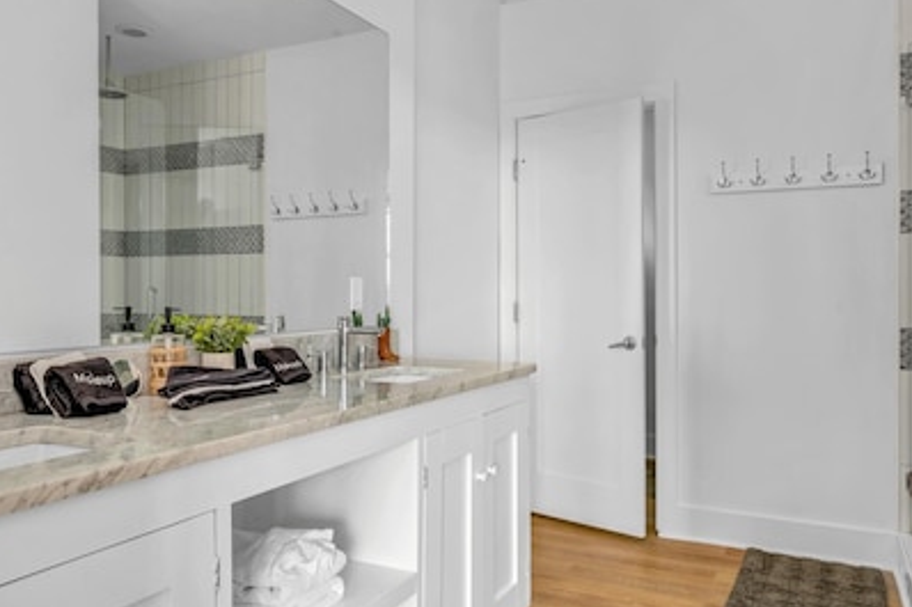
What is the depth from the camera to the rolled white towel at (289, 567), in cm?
168.4
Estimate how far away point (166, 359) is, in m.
1.91
